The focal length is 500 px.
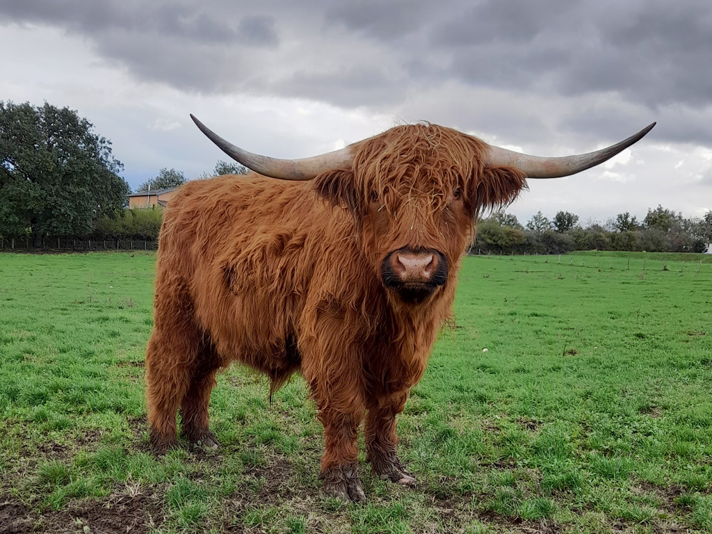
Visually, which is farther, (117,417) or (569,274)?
(569,274)

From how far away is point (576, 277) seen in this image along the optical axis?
23.7m

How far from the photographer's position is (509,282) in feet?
71.6

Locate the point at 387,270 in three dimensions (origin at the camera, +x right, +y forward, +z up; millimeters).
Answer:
(151, 2393, -15)

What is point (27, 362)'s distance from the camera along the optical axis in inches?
247

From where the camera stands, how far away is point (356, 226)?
2861 millimetres

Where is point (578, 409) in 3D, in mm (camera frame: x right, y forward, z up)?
(2245, 5055, -1432)

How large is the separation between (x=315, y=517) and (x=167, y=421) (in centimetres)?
165

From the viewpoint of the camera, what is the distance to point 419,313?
114 inches

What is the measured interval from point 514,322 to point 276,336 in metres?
9.15

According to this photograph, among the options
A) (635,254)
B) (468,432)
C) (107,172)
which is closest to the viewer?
(468,432)

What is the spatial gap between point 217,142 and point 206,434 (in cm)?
254

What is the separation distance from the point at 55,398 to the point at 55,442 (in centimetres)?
118

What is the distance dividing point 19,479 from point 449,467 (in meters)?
2.91

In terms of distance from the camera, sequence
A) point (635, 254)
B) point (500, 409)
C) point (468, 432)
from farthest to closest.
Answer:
1. point (635, 254)
2. point (500, 409)
3. point (468, 432)

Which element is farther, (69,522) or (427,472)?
(427,472)

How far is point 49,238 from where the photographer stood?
123 feet

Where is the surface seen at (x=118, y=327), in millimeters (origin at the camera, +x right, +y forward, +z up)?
(-4343, 9180, -1100)

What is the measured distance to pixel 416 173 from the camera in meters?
2.54

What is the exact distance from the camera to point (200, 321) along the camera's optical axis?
3.89m

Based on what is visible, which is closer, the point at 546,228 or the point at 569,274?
the point at 569,274

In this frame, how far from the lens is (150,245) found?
136 feet

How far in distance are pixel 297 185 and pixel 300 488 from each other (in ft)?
6.79
